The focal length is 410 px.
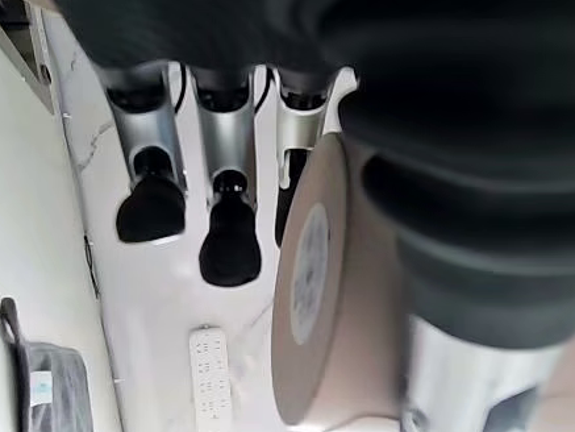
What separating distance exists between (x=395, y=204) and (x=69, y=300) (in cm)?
51.9

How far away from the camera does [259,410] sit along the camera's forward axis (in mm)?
791

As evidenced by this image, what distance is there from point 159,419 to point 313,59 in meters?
0.80

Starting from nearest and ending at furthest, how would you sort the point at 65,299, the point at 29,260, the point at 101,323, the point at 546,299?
the point at 546,299
the point at 29,260
the point at 65,299
the point at 101,323

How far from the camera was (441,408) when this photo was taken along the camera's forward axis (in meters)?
0.08

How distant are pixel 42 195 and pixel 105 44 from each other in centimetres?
44.8

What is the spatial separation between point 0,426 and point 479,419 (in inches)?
10.93

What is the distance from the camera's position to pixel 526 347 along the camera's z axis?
0.07m

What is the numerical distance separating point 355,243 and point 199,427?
0.78 metres

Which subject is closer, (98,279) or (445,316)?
(445,316)

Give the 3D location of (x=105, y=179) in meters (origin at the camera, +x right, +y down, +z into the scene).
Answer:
(-0.310, -0.059, 0.722)

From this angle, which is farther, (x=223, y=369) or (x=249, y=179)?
(x=223, y=369)

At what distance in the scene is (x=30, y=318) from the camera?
33.6cm

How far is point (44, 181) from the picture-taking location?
481mm

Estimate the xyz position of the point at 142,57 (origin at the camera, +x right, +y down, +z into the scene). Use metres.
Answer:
(-0.029, -0.031, 0.088)

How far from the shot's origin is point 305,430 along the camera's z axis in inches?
3.77

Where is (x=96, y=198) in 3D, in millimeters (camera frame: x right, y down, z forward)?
(-325, -28, 716)

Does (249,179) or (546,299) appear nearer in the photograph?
(546,299)

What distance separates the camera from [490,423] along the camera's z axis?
0.08 metres

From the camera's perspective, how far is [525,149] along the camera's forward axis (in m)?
0.05

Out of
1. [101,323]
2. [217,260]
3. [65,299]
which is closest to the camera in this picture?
[217,260]

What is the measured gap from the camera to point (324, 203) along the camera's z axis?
9.9cm

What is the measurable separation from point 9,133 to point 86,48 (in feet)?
1.17
